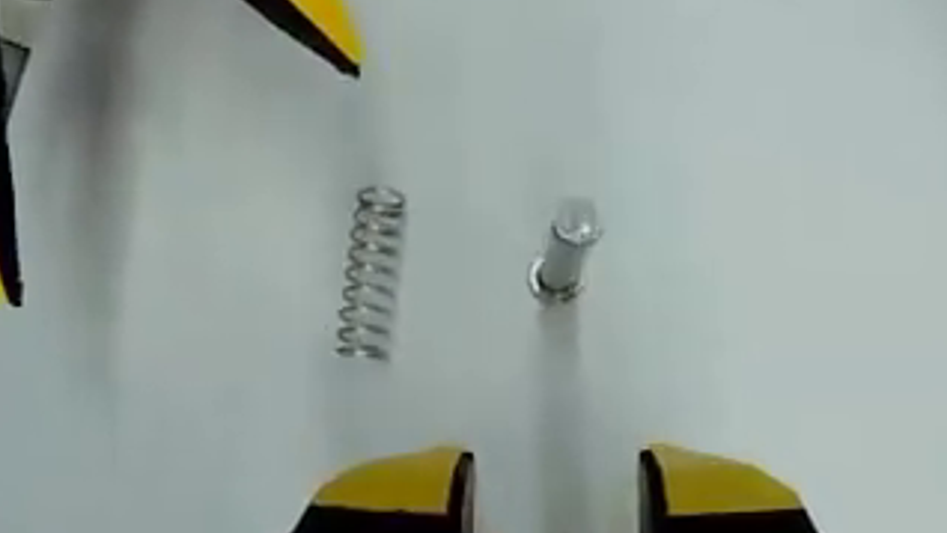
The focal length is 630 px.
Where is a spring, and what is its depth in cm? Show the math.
Location: (373, 263)
Opposite edges: (361, 355), (383, 190)
Size in the image = √((383 - 361)² + (355 - 190)²) = 166 px
Actual size ≈ 5.4 cm
Distance from the camera = focal length · actual size / size in the image = 630 · 5.4 / 166 = 20.5 cm
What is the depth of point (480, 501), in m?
0.167
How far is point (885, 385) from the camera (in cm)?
18.6
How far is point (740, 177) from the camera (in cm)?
21.4
